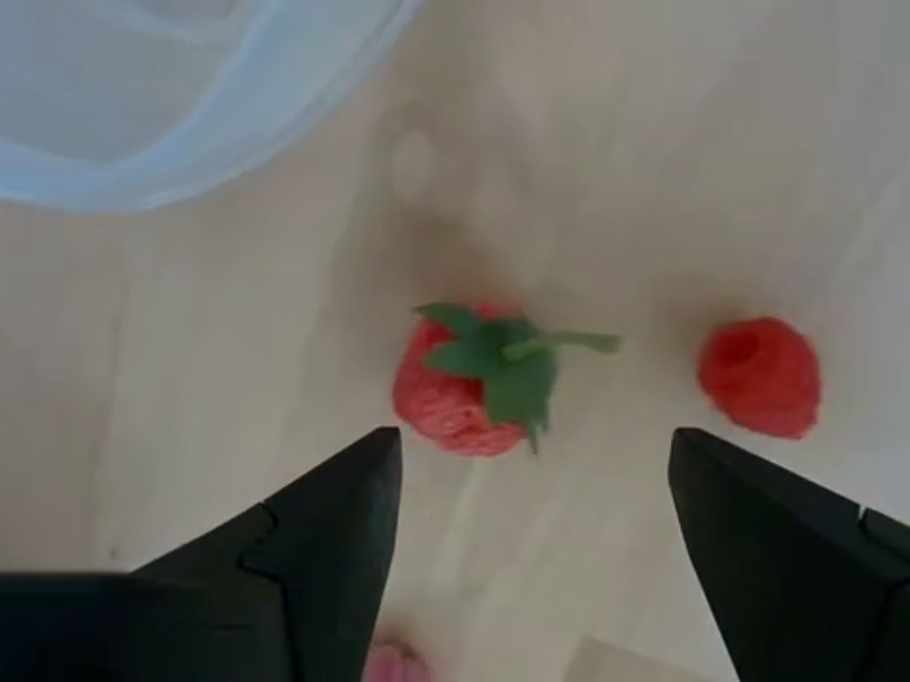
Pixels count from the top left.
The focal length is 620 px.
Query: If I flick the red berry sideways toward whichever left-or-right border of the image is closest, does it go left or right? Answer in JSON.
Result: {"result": "right"}
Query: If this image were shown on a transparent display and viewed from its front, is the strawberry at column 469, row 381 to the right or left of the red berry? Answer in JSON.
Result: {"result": "left"}
